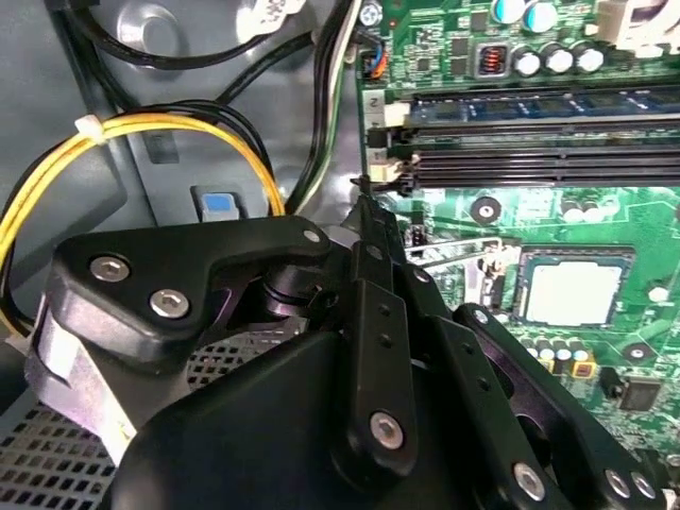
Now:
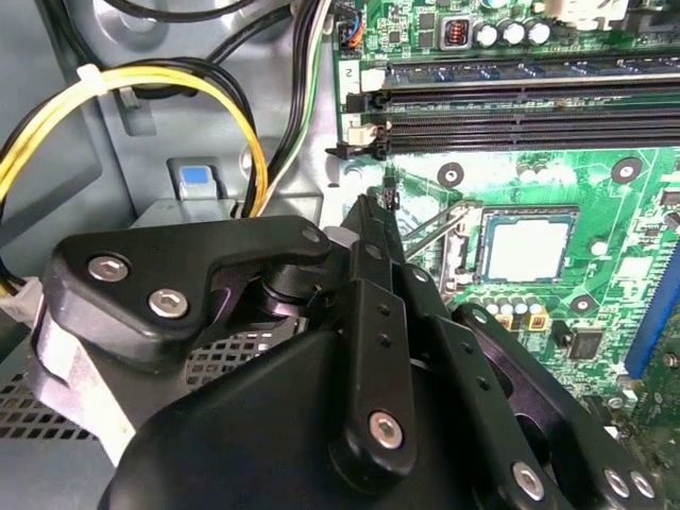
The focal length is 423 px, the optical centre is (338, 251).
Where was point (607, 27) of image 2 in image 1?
[674, 52]
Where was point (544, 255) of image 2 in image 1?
[592, 300]
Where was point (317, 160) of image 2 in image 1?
[341, 191]
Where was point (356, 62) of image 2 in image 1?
[381, 91]
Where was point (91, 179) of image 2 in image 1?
[117, 206]
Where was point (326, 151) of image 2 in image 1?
[350, 181]
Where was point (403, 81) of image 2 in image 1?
[430, 114]
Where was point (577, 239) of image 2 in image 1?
[632, 283]
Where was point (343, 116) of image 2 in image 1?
[367, 148]
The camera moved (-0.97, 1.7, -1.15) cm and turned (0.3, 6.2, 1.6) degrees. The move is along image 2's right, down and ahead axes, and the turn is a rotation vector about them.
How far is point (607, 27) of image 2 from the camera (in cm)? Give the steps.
Same point in image 1: (674, 52)
Lens distortion: small
Corrected for the turn = (674, 52) rotated by (-0.3, -6.2, -1.6) degrees = (599, 61)
Disparity in y = 61 - 27 = 34 px
Pixels from centre = 61 - 251 = -190 px
Depth = (focal length * move down - pixels from centre * move ahead) / disparity = (423 * 1.7 - (-190) * (-1.15)) / 34 = (719.1 - 218.5) / 34 = 500.6 / 34 = 14.7 cm
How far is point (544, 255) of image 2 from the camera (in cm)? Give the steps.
Same point in image 1: (592, 300)
Lens distortion: small
Corrected for the turn = (592, 300) rotated by (-0.3, -6.2, -1.6) degrees = (535, 293)
Disparity in y = 293 - 255 = 38 px
Pixels from centre = 293 - 251 = 42 px
Depth = (focal length * move down - pixels from centre * move ahead) / disparity = (423 * 1.7 - 42 * (-1.15)) / 38 = (719.1 - (-48.3)) / 38 = 767.4 / 38 = 20.2 cm
